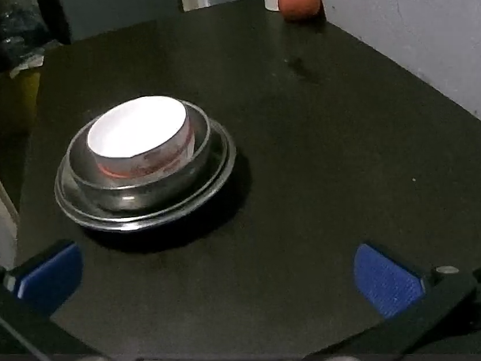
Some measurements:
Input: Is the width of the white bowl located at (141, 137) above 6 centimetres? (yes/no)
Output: Yes
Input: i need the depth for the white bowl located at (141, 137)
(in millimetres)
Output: 348 millimetres
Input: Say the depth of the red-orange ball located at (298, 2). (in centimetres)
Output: 68.2 centimetres
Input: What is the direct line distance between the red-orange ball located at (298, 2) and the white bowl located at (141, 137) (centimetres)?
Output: 44.4 centimetres
